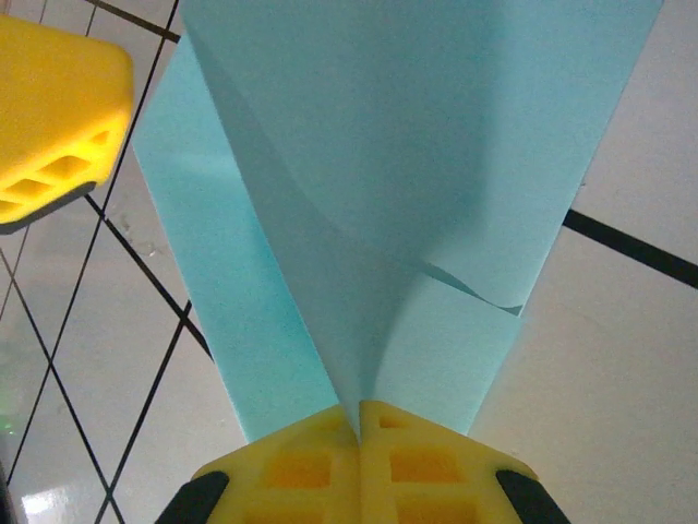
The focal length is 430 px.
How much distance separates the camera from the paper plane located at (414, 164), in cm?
11.2 cm
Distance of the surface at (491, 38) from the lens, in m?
0.108 m
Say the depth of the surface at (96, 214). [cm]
23.9 cm
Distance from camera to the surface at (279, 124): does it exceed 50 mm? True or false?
true
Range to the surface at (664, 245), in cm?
8.4 cm
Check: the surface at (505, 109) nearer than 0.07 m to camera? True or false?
false
